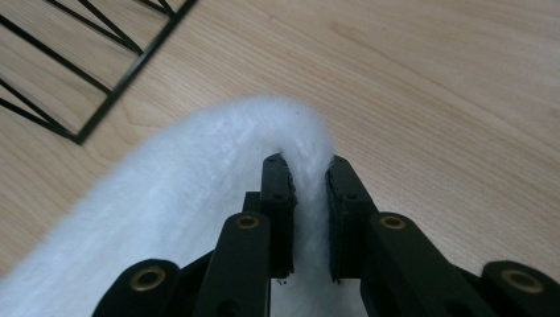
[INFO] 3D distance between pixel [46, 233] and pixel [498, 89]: 0.25 metres.
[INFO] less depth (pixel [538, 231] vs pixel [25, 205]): Pixel [538, 231].
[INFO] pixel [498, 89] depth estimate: 0.14 metres.
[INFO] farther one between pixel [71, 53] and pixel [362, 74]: Pixel [71, 53].
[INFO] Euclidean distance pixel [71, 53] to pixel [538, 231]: 0.27 metres.
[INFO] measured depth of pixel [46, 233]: 0.15 metres.
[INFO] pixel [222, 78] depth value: 0.16 metres.
